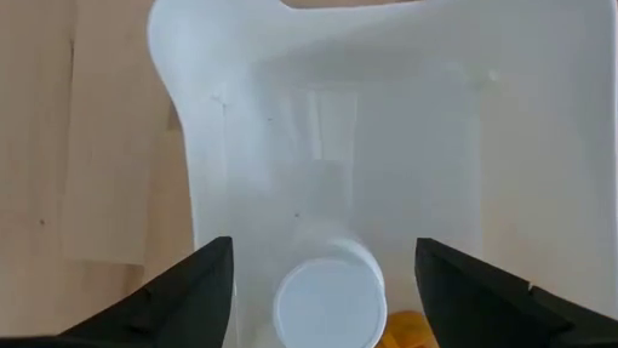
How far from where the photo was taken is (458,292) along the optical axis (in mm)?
83

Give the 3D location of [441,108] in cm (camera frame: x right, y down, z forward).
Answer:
(6.5, -3.2, 19.7)

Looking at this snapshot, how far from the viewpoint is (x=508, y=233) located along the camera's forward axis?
198 mm

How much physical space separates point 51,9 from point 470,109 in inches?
8.58

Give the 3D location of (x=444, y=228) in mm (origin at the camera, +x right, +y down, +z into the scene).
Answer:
(67, 27, 196)

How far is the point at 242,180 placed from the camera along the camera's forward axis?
194 mm

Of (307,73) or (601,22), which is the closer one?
(601,22)

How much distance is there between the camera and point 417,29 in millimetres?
166

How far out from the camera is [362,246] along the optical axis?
0.19 meters

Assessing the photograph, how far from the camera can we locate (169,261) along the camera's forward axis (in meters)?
0.19

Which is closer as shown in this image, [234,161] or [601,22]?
[601,22]

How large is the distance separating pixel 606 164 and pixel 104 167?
20.6 centimetres

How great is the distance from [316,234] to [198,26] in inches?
4.29

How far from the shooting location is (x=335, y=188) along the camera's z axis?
195 mm

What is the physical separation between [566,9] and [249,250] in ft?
0.51

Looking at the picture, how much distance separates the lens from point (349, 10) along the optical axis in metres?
0.15

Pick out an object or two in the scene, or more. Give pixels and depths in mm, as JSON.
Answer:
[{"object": "white cap", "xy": [330, 306], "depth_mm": 116}]

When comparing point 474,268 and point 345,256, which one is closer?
point 474,268
